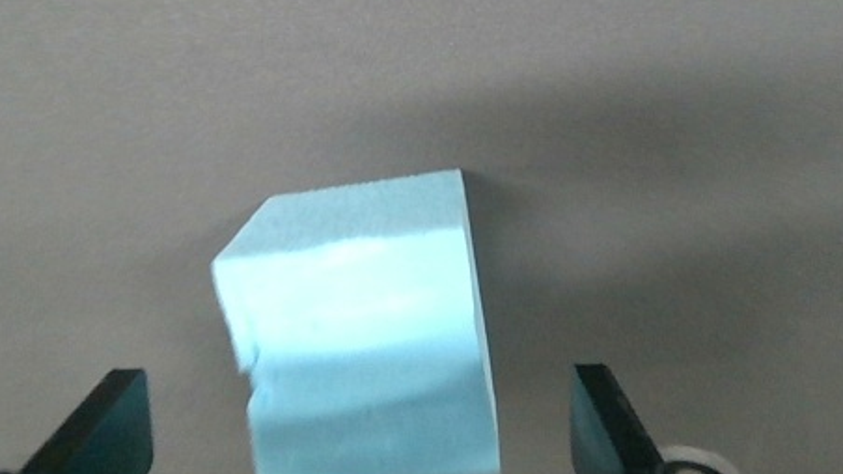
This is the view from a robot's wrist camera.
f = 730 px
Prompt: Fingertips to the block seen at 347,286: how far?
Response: 30 mm

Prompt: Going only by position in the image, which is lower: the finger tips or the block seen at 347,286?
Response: the finger tips

